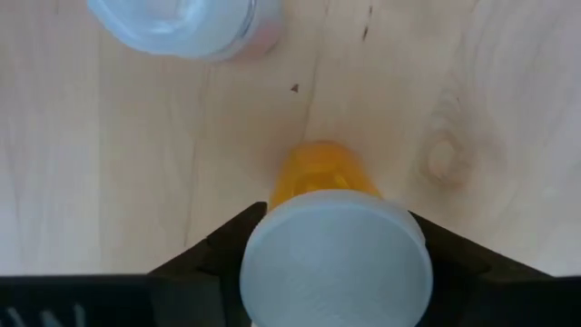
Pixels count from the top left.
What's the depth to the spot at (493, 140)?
4.9 inches
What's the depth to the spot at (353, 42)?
4.6 inches
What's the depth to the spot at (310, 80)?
4.8 inches
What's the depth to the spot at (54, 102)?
5.1 inches
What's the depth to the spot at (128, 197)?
5.5 inches
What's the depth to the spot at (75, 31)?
4.7 inches
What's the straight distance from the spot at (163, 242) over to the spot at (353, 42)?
5.0 inches
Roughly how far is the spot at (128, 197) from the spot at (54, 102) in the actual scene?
2.1 inches
